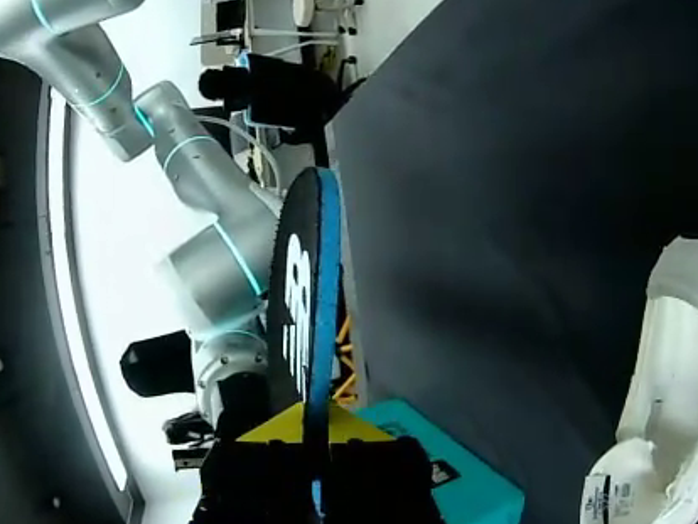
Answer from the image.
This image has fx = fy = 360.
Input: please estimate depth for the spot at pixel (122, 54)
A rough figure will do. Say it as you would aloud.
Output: Eight feet
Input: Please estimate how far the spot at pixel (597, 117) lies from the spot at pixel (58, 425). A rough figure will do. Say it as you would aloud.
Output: Twelve feet
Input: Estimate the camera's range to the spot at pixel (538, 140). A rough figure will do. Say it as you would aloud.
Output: One foot
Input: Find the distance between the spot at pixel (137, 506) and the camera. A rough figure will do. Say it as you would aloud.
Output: Nine feet
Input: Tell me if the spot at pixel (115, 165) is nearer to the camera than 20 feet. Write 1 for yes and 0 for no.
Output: 1
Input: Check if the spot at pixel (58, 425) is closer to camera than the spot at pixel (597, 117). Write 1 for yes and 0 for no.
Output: 0
